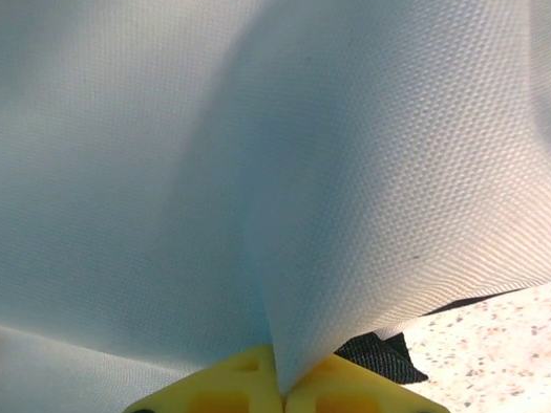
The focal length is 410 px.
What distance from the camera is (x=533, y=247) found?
0.076 m

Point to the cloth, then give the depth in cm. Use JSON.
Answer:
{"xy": [282, 381], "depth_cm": 7.0}

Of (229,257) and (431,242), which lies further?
(229,257)

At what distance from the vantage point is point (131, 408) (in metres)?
0.063

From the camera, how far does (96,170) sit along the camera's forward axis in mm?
108

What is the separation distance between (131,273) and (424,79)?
0.081 metres

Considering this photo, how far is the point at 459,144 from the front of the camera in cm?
6.9

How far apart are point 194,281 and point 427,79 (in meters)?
0.069

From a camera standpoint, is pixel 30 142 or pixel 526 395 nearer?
pixel 30 142

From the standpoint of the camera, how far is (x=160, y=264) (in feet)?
0.340

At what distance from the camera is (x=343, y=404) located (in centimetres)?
6.9

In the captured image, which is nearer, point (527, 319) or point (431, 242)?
point (431, 242)

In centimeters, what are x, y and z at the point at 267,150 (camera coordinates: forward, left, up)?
(8.8, 0.2, 1.2)

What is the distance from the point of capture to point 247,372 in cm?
7.5

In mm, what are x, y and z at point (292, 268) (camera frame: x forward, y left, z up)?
(76, -3, -12)

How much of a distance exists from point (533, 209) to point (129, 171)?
0.092 m

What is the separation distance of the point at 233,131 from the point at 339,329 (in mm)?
51

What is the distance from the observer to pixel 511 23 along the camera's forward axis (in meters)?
0.070
